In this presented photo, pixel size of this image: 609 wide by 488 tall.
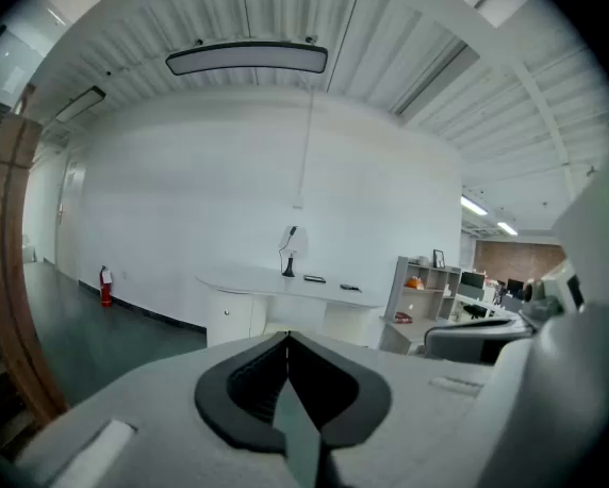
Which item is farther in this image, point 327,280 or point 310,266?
point 310,266

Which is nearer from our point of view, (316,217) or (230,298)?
(230,298)

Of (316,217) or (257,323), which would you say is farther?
(316,217)

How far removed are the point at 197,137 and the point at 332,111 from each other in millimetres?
1335

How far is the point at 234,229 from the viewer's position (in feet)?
4.202

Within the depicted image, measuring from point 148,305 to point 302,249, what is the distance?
174.4 centimetres

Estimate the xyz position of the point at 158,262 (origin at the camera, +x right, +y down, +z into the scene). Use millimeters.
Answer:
(-1414, 166, 1200)

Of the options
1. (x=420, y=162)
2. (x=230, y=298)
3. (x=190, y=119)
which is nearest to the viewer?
(x=230, y=298)

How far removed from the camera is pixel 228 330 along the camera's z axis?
785mm

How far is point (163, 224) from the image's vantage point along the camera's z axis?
1.199m

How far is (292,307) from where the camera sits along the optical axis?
135.1 centimetres

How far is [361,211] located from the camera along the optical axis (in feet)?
4.580

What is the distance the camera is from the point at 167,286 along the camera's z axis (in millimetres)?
1218

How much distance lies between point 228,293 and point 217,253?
2.071 ft

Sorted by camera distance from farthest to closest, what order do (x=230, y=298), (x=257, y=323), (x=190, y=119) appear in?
(x=190, y=119), (x=257, y=323), (x=230, y=298)

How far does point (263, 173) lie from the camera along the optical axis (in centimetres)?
129.6

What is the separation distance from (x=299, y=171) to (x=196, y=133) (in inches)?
43.42

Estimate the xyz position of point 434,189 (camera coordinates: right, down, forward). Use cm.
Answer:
(143.7, -61.2, 149.4)

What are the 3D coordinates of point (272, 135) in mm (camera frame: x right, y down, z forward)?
(-276, -982, 1294)

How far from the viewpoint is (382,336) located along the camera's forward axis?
141.6cm

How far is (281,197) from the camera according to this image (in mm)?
1318

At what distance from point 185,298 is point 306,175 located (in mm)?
1592

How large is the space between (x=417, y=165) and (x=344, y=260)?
130.6 centimetres
